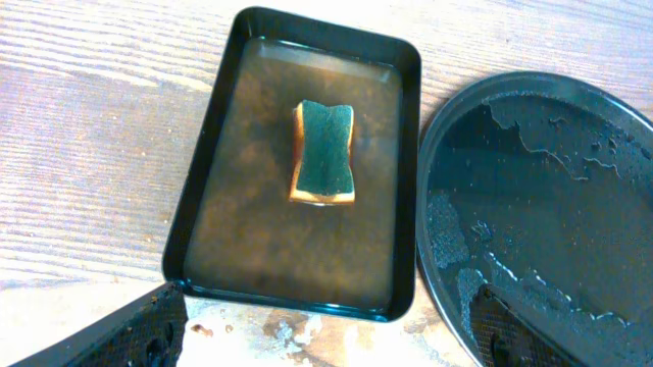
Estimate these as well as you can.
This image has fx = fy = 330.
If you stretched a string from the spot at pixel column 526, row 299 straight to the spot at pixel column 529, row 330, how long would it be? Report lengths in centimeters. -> Somewhere around 28.2 centimeters.
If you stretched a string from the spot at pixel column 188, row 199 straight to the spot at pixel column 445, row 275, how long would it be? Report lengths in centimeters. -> Somewhere around 22.9 centimeters.
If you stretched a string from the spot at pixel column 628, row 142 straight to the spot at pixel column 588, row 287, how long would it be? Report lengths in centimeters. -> Somewhere around 19.6 centimeters.
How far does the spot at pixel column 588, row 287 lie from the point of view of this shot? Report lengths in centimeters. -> It's about 31.8 centimeters away.
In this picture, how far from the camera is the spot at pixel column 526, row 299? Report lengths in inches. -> The spot at pixel column 526, row 299 sits about 11.9 inches away.
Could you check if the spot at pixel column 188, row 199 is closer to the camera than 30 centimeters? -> Yes
